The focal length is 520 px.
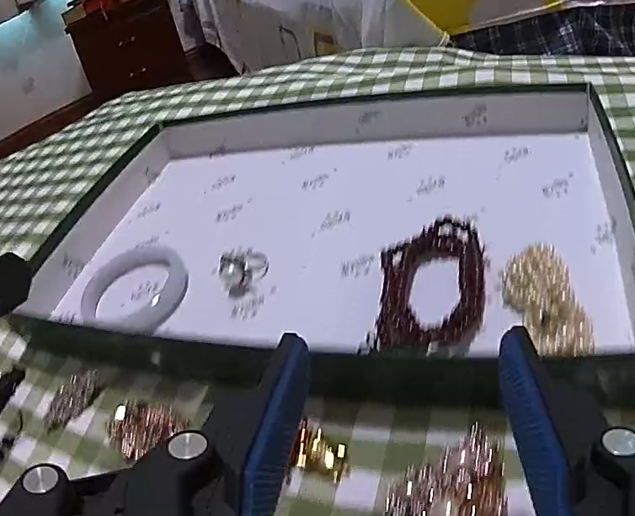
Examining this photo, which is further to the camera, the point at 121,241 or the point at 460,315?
the point at 121,241

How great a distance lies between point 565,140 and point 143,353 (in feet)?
0.880

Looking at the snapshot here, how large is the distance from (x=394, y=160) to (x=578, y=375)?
0.202 metres

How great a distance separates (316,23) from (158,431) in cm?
65.1

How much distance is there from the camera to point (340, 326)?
229mm

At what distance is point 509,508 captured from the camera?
147mm

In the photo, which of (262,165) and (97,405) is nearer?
(97,405)

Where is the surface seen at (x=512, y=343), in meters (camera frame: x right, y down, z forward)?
(0.042, 0.019, 0.107)

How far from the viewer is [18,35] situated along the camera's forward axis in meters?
2.000

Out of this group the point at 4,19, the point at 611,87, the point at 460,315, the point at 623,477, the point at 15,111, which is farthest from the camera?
the point at 15,111

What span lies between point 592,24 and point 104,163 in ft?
1.944

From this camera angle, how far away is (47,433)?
8.81 inches

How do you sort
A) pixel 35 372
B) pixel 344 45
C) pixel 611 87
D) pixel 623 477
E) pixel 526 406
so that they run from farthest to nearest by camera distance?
pixel 344 45, pixel 611 87, pixel 35 372, pixel 526 406, pixel 623 477

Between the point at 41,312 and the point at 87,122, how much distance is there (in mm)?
361

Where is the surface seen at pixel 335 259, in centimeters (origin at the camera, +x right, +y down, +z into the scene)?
(0.9, 0.1, 26.3)

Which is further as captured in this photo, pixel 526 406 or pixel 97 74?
pixel 97 74

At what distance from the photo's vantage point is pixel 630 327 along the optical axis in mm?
180

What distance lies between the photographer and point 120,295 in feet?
0.948

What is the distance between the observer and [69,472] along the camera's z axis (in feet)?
0.665

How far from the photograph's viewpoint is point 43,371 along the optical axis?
0.257 m

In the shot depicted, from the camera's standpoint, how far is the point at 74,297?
30.1cm

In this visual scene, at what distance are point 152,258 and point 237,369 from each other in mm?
123

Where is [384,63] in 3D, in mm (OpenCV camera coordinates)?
(63, -191, 481)
